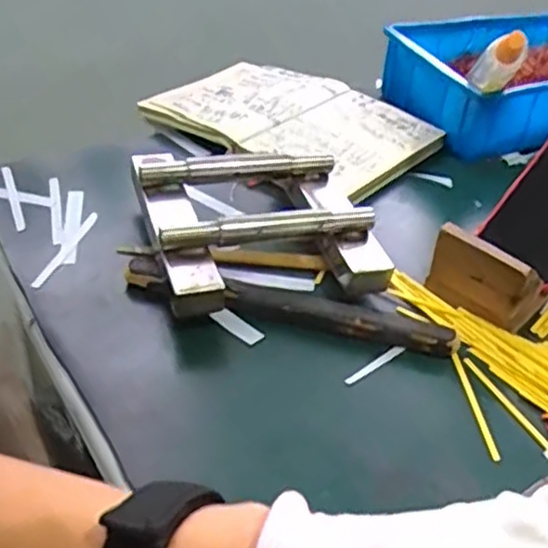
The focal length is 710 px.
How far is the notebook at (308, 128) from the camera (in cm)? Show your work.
Endpoints: (138, 103), (443, 140)
True size ≈ 35.3 cm
Size in pixels = sqrt((443 - 138)^2 + (140 - 103)^2) = 307 px
Distance = focal length * true size / size in pixels = 710 * 35.3 / 307 = 81.6 cm
